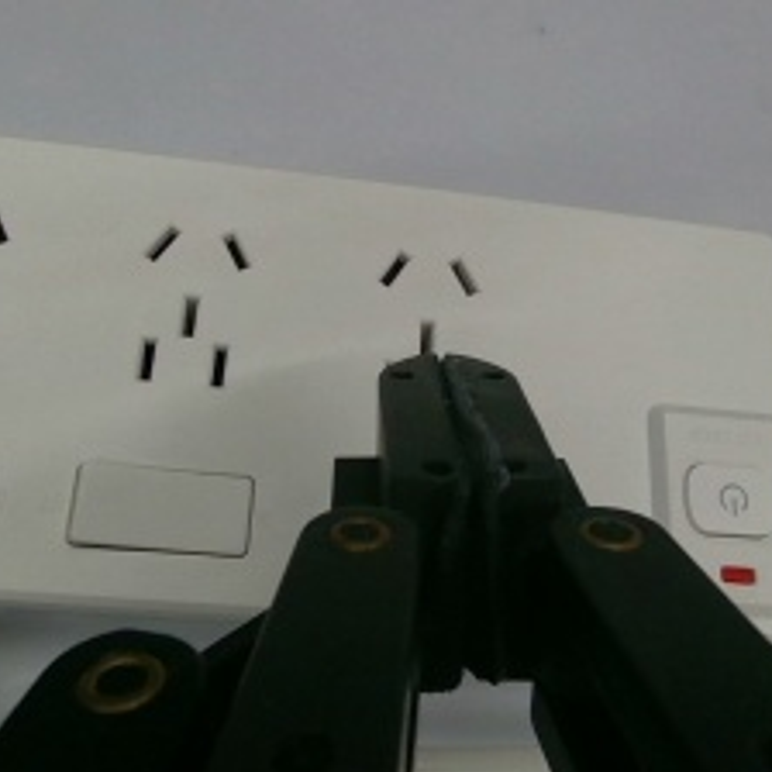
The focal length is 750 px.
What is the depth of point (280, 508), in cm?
12.9
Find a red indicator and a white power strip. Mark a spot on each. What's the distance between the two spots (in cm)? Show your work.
Red indicator: pixel (742, 577), depth ≈ 13.4 cm
White power strip: pixel (25, 353), depth ≈ 13.1 cm
Offset in the image plane ≈ 13.3 cm
Depth offset = 13.4 - 13.1 = 0.3 cm
Total distance = √(offset in the image plane² + depth offset²) = √(13.3² + 0.3²) = 13.3 cm
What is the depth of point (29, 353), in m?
0.131
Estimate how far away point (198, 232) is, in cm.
14.2
